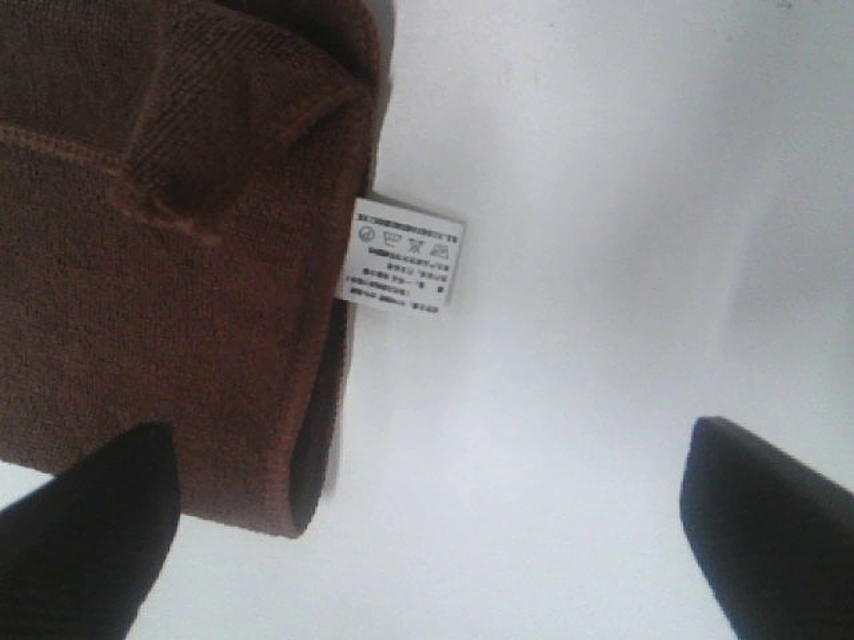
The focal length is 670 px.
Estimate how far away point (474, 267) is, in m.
0.17
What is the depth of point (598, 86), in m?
0.15
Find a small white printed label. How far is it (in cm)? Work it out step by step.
Position in the image: (403, 252)
Opposite edges: (349, 245), (455, 269)
Span in pixels = √((455 − 349)² + (269 − 245)²) = 109 px
Actual span ≈ 2.6 cm
Distance from the camera = focal length × actual span ÷ span in pixels = 670 × 2.6 ÷ 109 = 16.0 cm
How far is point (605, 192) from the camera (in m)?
0.16
